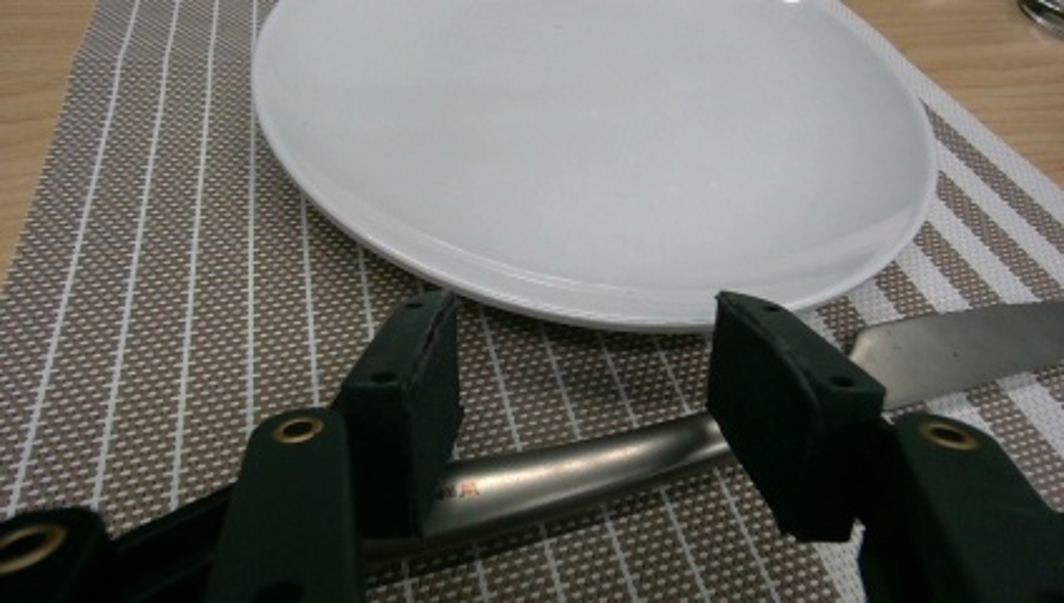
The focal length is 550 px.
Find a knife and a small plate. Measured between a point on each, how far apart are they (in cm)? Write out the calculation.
Knife: pixel (701, 435), depth ≈ 10.9 cm
Small plate: pixel (590, 139), depth ≈ 16.5 cm
Gap in the image plane ≈ 7.8 cm
Depth gap = 16.5 - 10.9 = 5.6 cm
Straight-line distance = √(gap in the image plane² + depth gap²) = √(7.8² + 5.6²) = 9.6 cm
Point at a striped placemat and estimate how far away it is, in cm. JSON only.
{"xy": [151, 252], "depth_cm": 13.0}
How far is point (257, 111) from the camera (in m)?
0.135
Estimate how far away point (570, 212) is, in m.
0.145
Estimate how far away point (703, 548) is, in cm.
10.4
